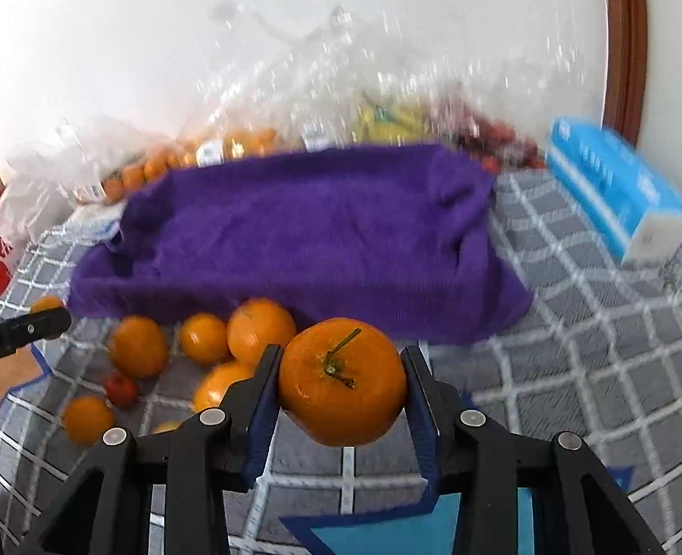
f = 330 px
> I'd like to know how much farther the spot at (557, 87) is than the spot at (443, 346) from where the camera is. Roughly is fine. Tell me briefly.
Looks like 19cm.
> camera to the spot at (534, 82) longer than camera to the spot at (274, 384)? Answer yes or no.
Yes.
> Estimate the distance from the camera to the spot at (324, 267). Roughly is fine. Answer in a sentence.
It's 25cm away.
